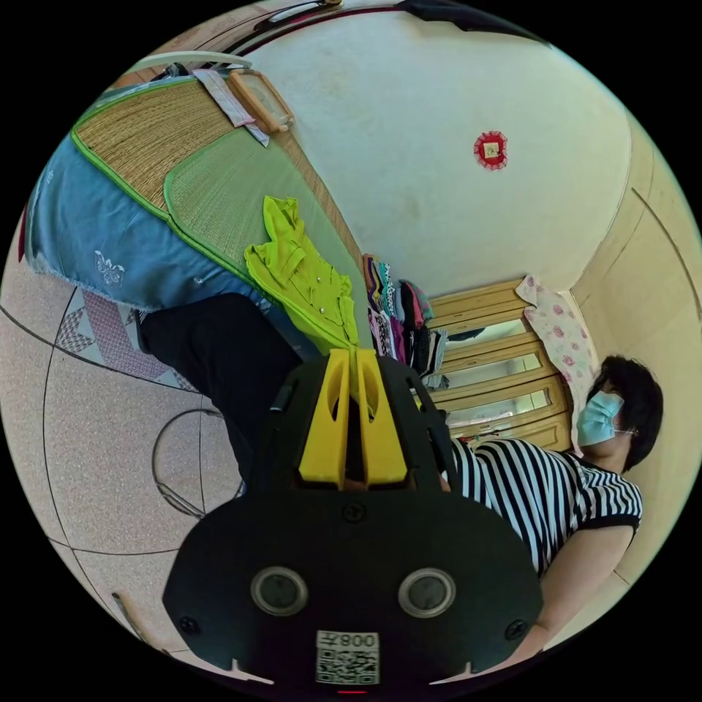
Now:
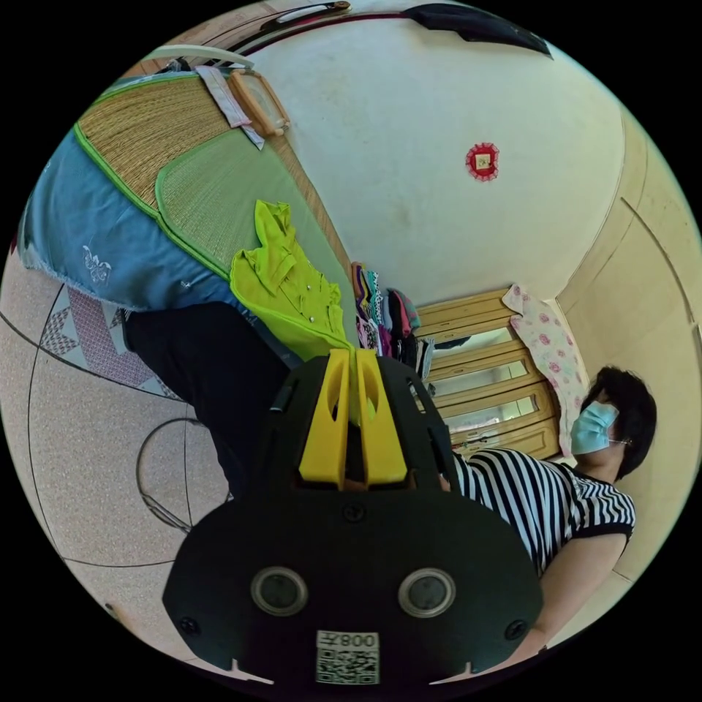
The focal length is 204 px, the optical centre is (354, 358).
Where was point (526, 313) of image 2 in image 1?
[540, 304]
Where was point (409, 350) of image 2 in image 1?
[422, 342]
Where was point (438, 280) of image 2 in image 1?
[450, 271]
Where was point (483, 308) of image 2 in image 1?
[497, 299]
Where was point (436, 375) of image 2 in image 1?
[449, 367]
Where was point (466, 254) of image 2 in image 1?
[478, 244]
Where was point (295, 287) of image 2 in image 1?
[305, 279]
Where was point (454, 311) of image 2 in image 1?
[467, 302]
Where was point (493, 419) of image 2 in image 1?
[507, 412]
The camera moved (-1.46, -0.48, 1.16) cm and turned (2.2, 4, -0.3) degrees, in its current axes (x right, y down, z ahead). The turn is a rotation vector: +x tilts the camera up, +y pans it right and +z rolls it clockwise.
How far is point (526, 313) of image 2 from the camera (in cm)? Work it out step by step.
In image 1: (540, 304)
Lens distortion: too large to triangulate
Depth ≈ 182.3 cm
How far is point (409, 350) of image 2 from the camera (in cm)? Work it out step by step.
In image 1: (422, 342)
Lens distortion: small
Without the rotation = (422, 342) rotated by (-2.2, -4, 0.3) degrees = (406, 350)
Shift in x = 406 − 409 = -3 px, too small to triangulate
Depth ≈ 179.9 cm
